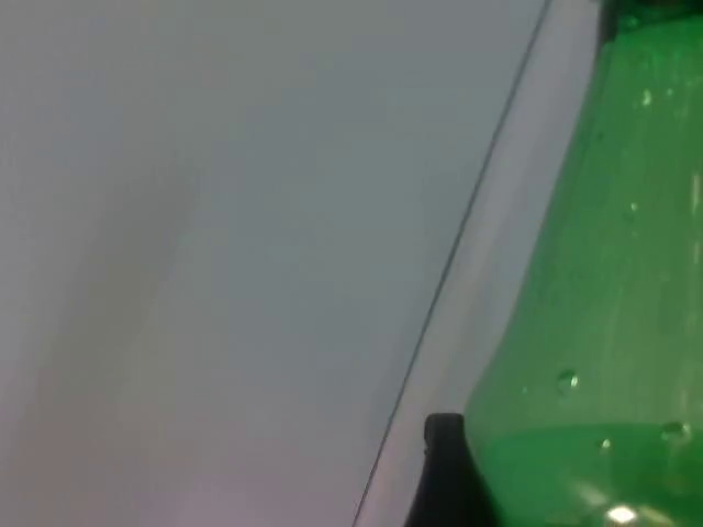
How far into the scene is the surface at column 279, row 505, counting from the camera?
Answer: Depth: 36 cm.
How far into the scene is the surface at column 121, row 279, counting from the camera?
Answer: Depth: 28 cm.
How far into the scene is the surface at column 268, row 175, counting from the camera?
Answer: Depth: 29 cm.
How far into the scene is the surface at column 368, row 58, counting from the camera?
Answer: Depth: 28 cm.
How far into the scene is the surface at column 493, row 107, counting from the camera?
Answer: Depth: 30 cm.
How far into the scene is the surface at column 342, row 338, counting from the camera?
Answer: Depth: 32 cm.
